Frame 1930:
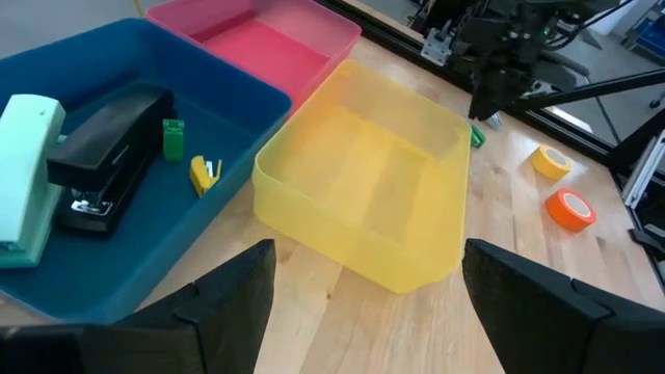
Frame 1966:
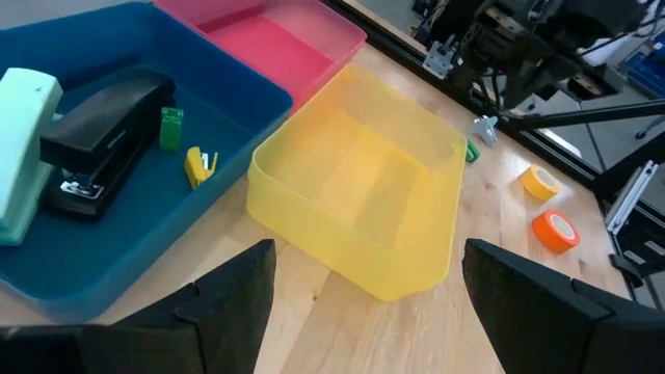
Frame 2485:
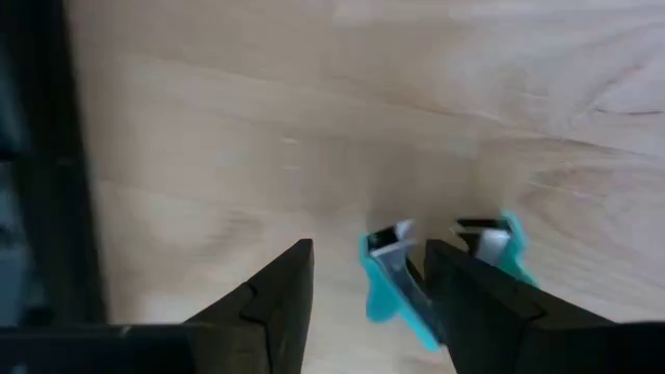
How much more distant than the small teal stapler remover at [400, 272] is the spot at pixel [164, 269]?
3.8 centimeters
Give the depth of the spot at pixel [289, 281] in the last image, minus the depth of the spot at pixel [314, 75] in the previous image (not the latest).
-42.8 centimeters
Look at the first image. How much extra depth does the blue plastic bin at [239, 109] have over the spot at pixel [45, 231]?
13.4 centimeters
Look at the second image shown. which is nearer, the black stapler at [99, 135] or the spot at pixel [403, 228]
The black stapler at [99, 135]
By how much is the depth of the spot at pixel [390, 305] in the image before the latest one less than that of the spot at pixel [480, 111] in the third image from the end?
18.4 centimeters
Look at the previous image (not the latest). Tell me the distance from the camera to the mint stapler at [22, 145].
20.9 centimeters
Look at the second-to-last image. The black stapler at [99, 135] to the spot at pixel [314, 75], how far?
34.0 centimeters
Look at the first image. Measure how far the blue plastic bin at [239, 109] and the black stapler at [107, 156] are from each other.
15.8 centimeters
